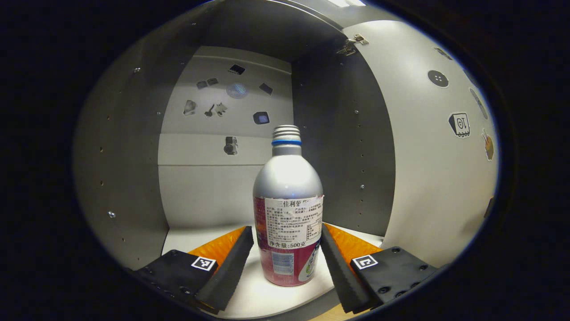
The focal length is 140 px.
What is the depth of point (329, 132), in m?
0.288
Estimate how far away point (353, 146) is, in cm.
23.8
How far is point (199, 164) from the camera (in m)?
0.259
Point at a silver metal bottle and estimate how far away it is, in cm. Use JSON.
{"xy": [287, 209], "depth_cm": 10.1}
